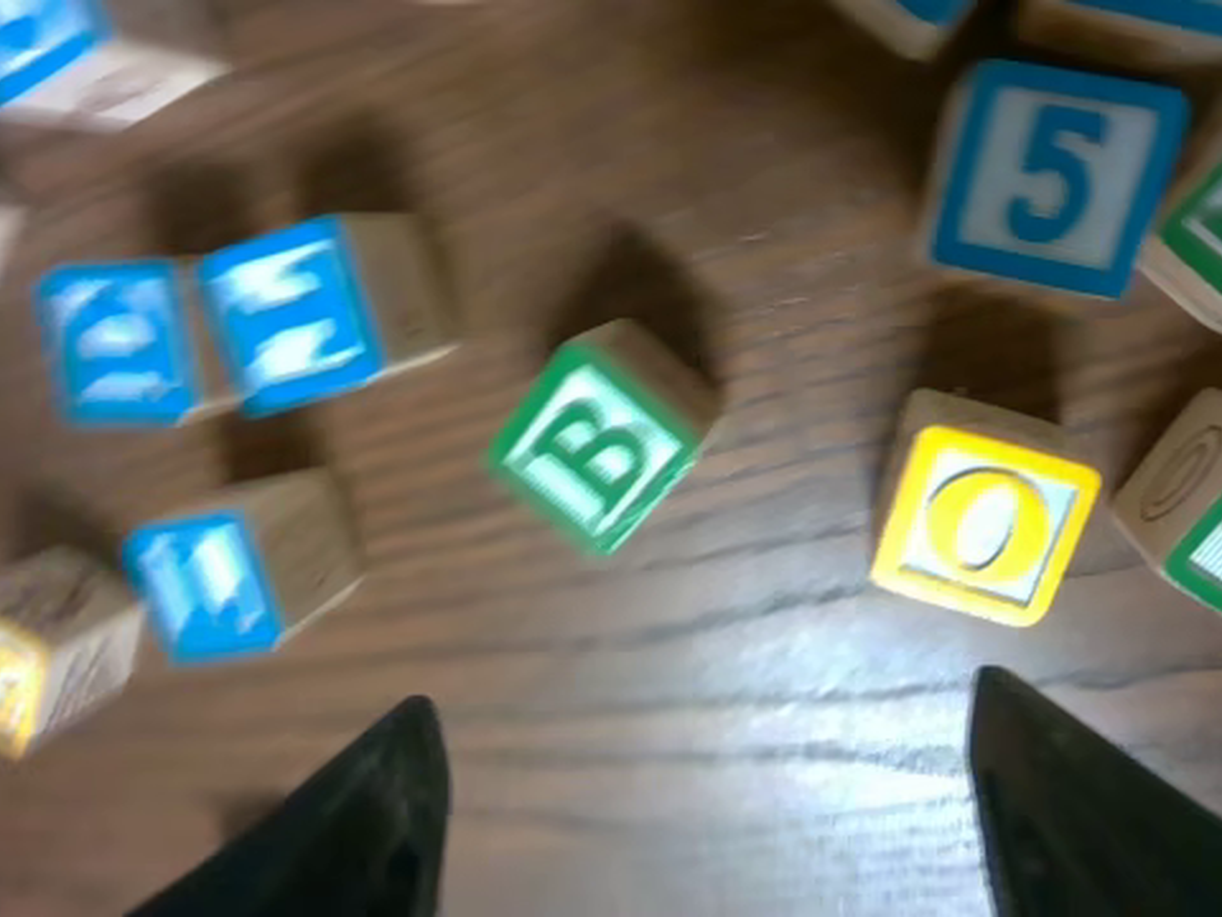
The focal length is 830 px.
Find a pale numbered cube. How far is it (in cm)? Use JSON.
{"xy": [1057, 151], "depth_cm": 11.9}
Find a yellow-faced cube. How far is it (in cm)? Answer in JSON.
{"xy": [34, 632], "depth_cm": 19.4}
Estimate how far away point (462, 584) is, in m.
0.197
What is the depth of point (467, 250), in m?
0.174
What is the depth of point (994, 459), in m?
0.132
